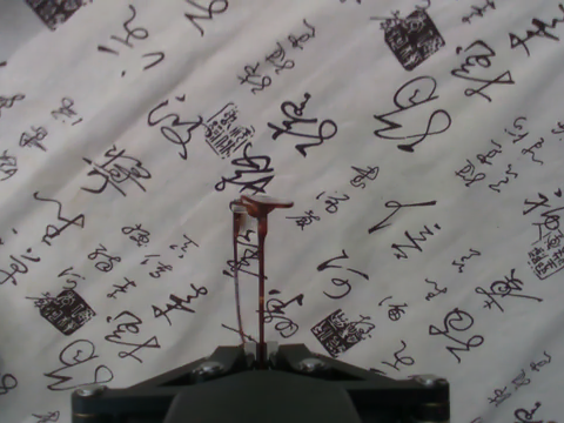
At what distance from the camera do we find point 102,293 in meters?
0.385

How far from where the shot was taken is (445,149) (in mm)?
363

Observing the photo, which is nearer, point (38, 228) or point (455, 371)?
point (38, 228)

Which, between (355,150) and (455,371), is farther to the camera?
(455,371)

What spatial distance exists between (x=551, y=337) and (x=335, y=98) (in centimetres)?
24.5

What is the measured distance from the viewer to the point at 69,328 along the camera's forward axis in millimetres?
391

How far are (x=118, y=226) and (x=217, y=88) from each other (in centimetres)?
11.9

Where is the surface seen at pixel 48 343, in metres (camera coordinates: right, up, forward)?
(-0.174, -0.098, 0.394)

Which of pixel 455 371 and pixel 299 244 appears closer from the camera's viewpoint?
pixel 299 244

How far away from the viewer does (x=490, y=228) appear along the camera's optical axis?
0.381 metres

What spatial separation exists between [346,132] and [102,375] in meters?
0.256

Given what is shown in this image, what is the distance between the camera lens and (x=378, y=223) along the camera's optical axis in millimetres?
377

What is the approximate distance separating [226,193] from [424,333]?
18.2cm

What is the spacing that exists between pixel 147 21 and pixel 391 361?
0.976 feet

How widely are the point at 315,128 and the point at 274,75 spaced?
0.044m

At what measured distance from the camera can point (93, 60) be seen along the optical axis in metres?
0.340

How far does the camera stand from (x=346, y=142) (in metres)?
0.360

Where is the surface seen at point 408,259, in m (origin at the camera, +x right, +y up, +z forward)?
(0.091, -0.034, 0.385)

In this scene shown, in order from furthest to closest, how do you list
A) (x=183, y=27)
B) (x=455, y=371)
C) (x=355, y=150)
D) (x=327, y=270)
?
(x=455, y=371) → (x=327, y=270) → (x=355, y=150) → (x=183, y=27)

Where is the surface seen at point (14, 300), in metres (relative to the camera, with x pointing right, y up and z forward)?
(-0.194, -0.064, 0.384)

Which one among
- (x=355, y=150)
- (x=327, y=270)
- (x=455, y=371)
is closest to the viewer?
(x=355, y=150)

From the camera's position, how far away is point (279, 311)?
0.393 meters

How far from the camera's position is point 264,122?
1.164 feet
